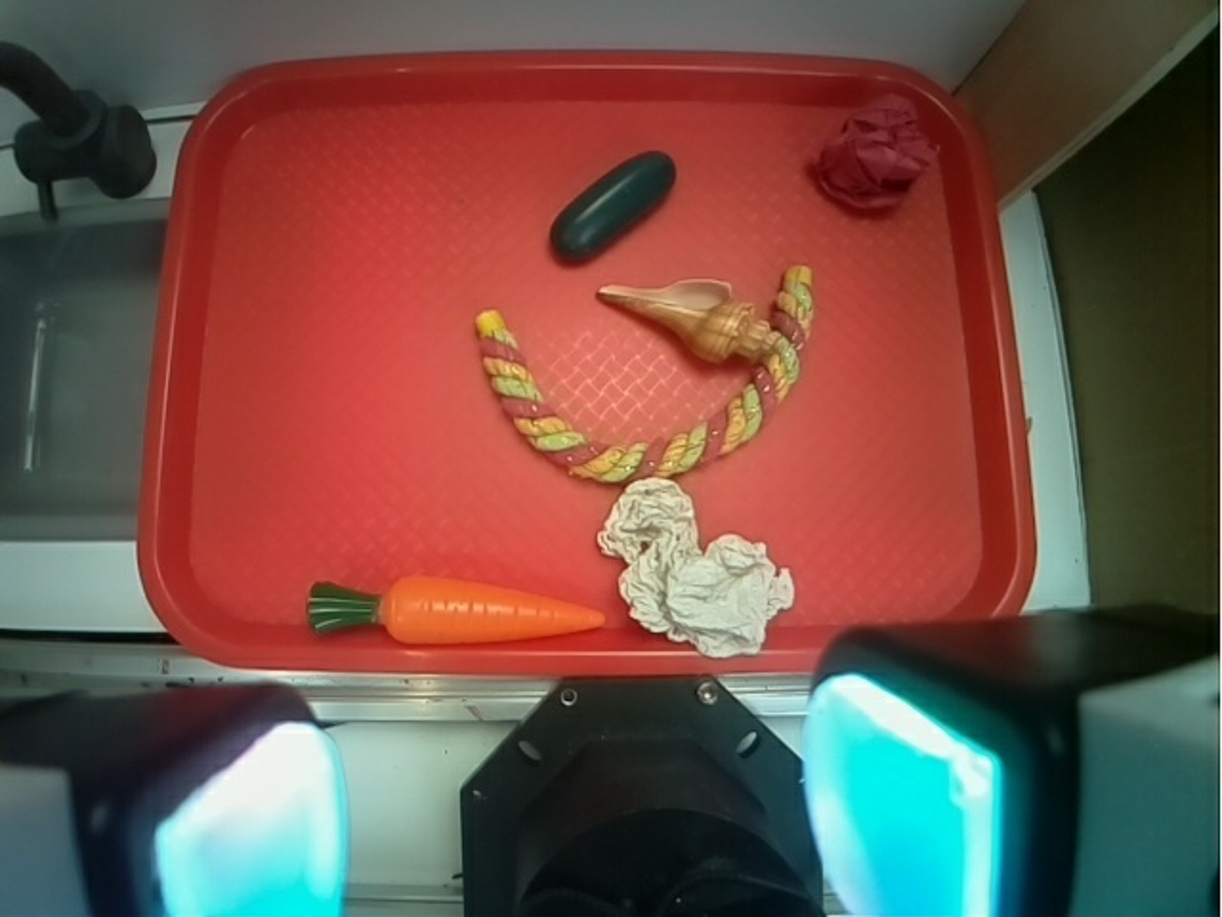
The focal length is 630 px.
What's the straight distance from the red paper near (873, 151) over to the toy carrot near (461, 612)? Reply in plain English. Approximately 281 millimetres.
The red paper — how wide is it in reality? Reply in plain English. 52 millimetres
Please determine how far apart the seashell near (688, 312) and the white paper wad near (697, 575) are. Reply in plain English. roughly 119 millimetres
